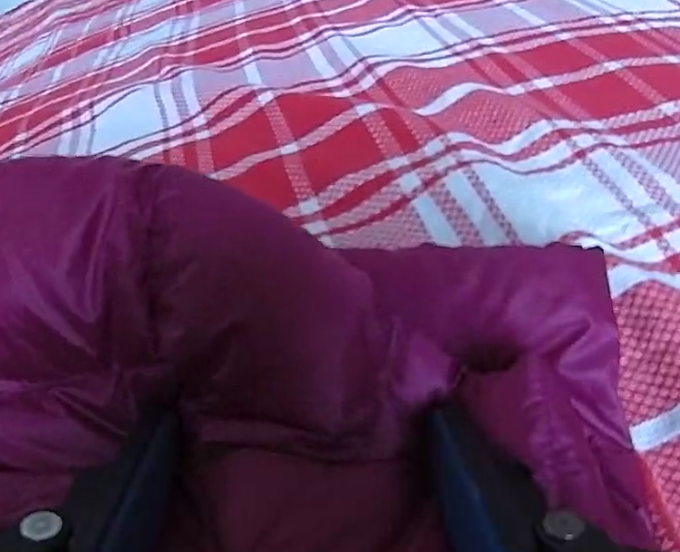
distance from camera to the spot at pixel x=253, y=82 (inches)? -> 11.6
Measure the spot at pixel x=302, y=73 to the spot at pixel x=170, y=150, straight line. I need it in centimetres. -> 8.3
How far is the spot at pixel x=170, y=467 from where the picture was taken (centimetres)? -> 10.3
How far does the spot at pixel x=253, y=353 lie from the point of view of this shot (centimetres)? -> 10.8
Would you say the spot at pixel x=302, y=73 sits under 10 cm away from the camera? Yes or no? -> no
